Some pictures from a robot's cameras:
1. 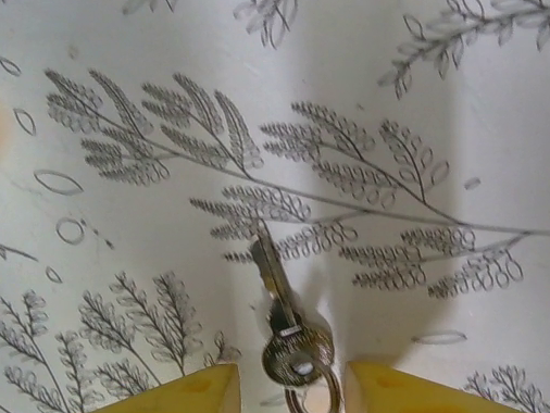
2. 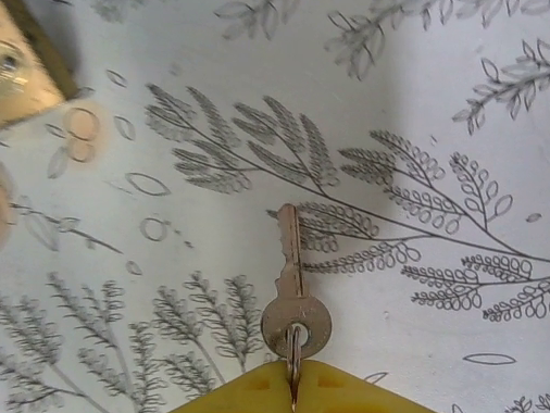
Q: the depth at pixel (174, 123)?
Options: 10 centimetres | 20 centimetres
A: 10 centimetres
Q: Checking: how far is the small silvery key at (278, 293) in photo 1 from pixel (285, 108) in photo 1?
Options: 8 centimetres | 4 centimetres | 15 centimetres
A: 4 centimetres
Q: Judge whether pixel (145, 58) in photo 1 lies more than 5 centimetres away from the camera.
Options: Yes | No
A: Yes
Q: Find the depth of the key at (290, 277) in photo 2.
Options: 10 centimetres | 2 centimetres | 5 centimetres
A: 10 centimetres
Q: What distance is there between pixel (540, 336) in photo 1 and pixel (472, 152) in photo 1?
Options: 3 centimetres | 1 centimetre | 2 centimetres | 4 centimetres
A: 4 centimetres
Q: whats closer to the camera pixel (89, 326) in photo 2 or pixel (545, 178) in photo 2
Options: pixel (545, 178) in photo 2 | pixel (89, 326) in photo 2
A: pixel (545, 178) in photo 2
